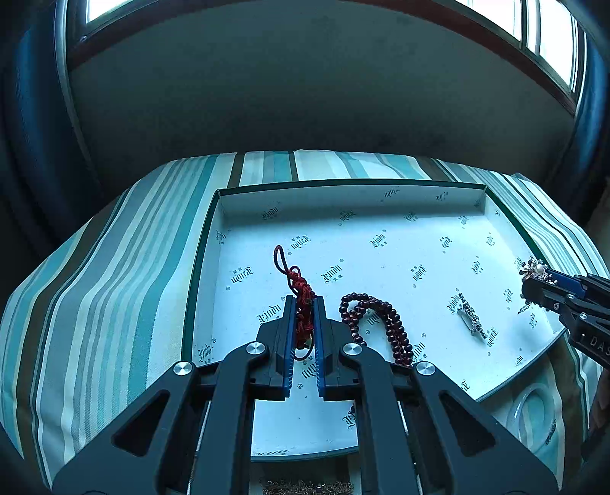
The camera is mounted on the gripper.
> Find the striped cushion and give the pixel. It may not be in the frame, in which case answer "can't see it".
column 114, row 286
> Where along the depth axis is the rhinestone clip at column 472, row 316, counting from the camera? No need to be exact. Say it as you would aloud. It may not be in the frame, in which case answer "can't see it".
Fifteen centimetres.
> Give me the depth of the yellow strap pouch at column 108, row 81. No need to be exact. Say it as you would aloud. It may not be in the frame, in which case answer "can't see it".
can't see it
> how far is the spot at column 426, row 316 from the spot at column 271, row 353 in real life
No need to be exact. Say it as you would aloud.
Thirteen centimetres.
> Is a shallow white box lid in the frame? Write 1 for yes and 0 for no.
1
> Which of the spot at column 135, row 355 and the spot at column 140, row 400 is at the front, depth-wise?
The spot at column 140, row 400.
